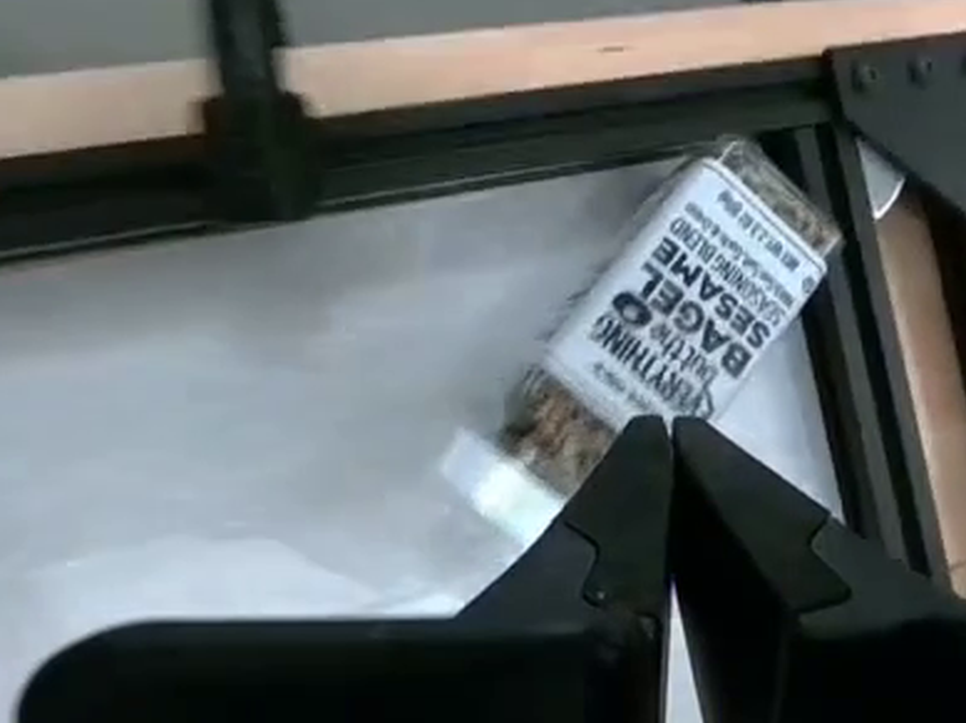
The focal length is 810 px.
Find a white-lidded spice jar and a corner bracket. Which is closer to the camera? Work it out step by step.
White-lidded spice jar: pixel (664, 331), depth ≈ 18.3 cm
Corner bracket: pixel (929, 100), depth ≈ 23.4 cm
Comparison: 18.3 < 23.4
Closer: white-lidded spice jar
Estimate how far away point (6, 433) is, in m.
0.184
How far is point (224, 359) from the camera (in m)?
0.199
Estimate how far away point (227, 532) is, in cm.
19.6
